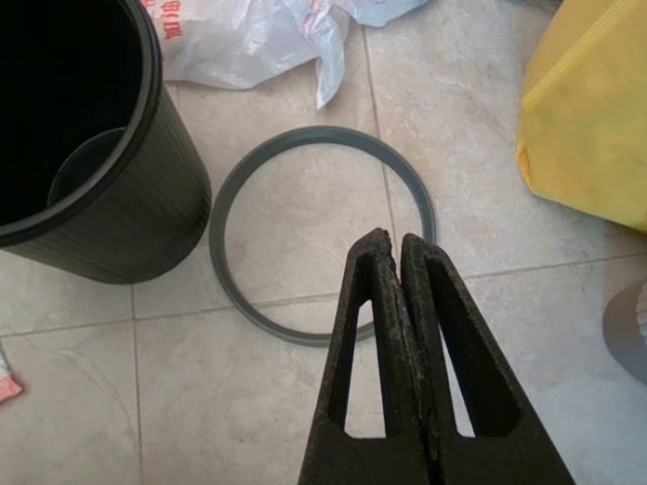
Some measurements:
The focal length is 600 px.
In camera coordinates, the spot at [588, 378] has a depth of 62.7 centimetres.
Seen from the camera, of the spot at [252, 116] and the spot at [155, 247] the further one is the spot at [252, 116].
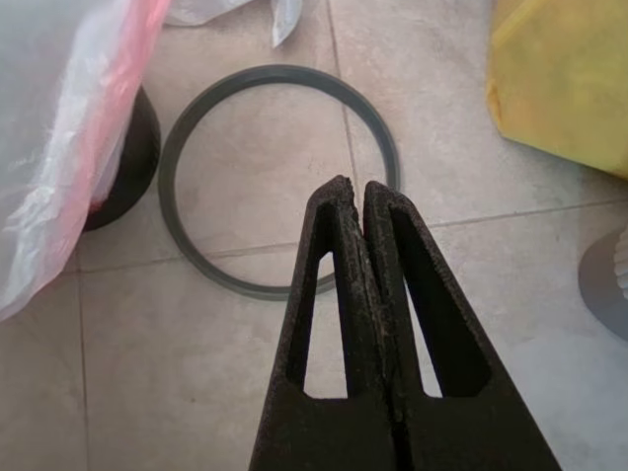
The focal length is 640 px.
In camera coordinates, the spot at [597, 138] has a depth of 57.6 centimetres.
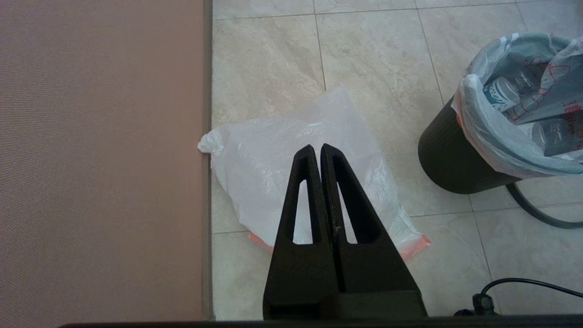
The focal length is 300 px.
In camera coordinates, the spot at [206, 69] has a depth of 75.2 centimetres.
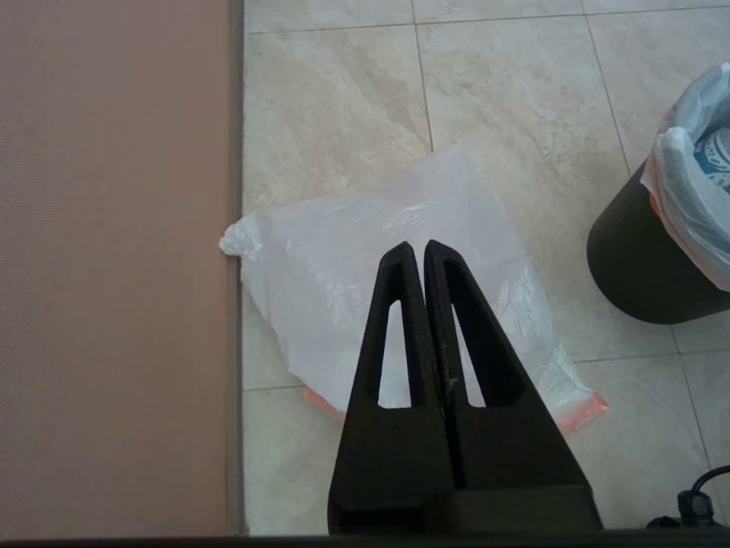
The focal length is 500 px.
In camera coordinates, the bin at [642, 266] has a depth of 58.4 centimetres.
